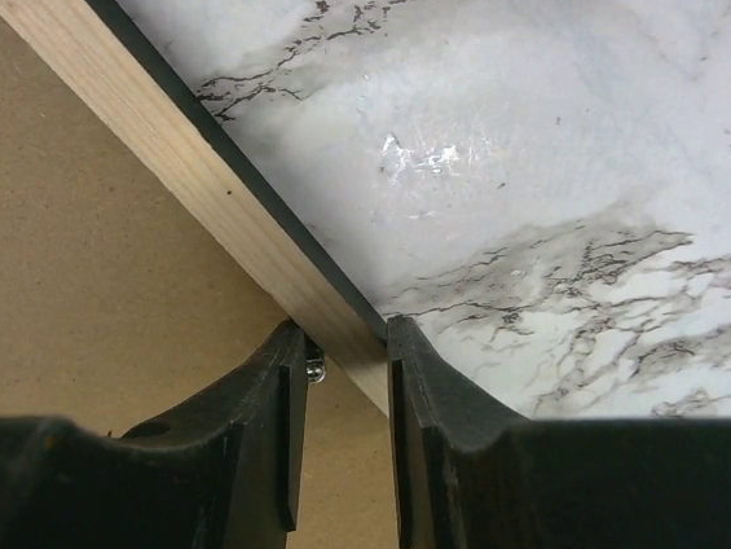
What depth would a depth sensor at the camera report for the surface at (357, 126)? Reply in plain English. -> Roughly 137mm from the viewpoint.
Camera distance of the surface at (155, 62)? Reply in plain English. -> Estimated at 115mm.
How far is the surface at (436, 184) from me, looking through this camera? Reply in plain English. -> Somewhere near 148mm.
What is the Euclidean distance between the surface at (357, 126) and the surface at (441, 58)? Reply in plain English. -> Straight line: 28mm.
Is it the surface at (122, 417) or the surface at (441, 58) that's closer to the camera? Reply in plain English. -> The closer one is the surface at (441, 58).
